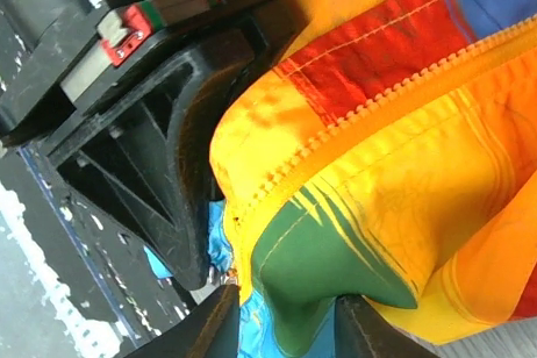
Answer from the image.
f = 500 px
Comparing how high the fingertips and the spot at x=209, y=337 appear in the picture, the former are higher.
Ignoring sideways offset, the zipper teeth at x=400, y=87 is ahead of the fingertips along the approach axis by 4.0 centimeters.
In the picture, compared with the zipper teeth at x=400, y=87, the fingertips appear lower.
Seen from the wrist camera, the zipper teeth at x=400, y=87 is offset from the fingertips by 3.3 centimeters to the right.
